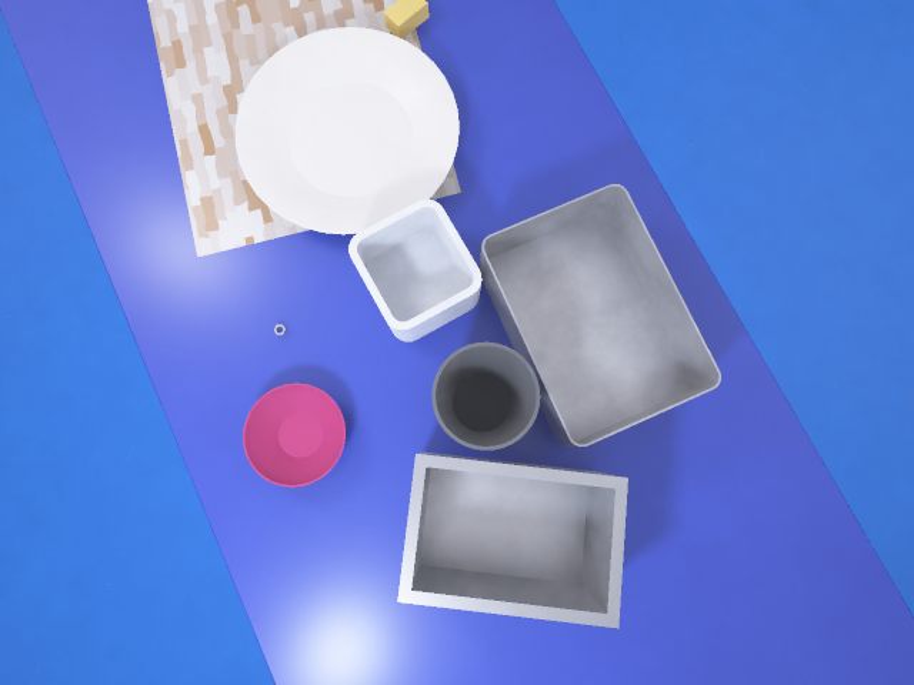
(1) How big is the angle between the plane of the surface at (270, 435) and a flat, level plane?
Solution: Roughly 37 deg.
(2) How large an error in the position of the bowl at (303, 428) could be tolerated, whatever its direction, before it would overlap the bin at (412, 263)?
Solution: Roughly 8.0 centimetres.
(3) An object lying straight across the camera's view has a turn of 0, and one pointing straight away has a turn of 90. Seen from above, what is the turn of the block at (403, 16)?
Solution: Roughly 42 deg.
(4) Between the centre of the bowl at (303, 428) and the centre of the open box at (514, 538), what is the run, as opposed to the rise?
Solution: Roughly 20.0 centimetres.
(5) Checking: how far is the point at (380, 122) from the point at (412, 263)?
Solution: Roughly 14.9 centimetres.
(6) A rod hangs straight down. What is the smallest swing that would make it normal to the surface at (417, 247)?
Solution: Roughly 0 deg.
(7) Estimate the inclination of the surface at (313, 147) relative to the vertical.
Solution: Roughly 90 deg.
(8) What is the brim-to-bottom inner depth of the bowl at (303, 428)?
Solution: Roughly 2.1 centimetres.
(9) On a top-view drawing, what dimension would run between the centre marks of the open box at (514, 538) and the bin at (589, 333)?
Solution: Roughly 19.4 centimetres.
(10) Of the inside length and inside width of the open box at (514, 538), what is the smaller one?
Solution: Roughly 8.8 centimetres.
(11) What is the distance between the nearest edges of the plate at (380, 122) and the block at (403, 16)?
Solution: Roughly 1.3 centimetres.
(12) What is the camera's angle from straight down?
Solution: Roughly 10 deg.
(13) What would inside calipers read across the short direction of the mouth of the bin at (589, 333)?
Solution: Roughly 13.3 centimetres.
